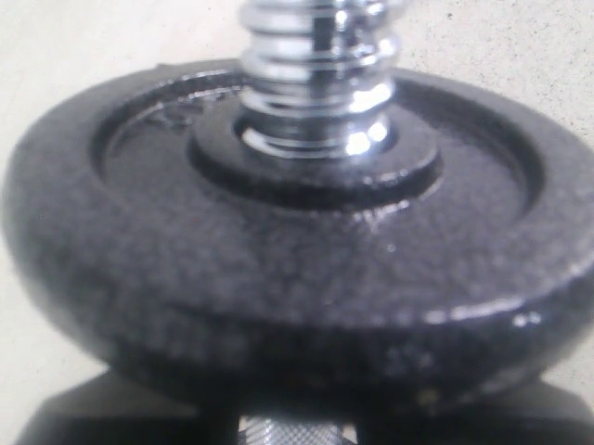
Input: Can you tell me whether the spot at (471, 82) or the spot at (112, 60) is closer to the camera?
Output: The spot at (471, 82)
Input: Can you tell me whether the spot at (40, 392) or the spot at (14, 23) is closer to the camera?
Output: The spot at (40, 392)
Input: Where along the depth axis is the spot at (24, 21), counting from the camera?
Output: Around 31.9 cm
Input: How far from the spot at (14, 23) is the spot at (40, 392)?
Output: Around 24.7 cm
Input: At what distance from the camera does the spot at (159, 56) appear?
Output: Around 28.1 cm
Input: what depth is the spot at (13, 34) at
Output: Around 32.0 cm
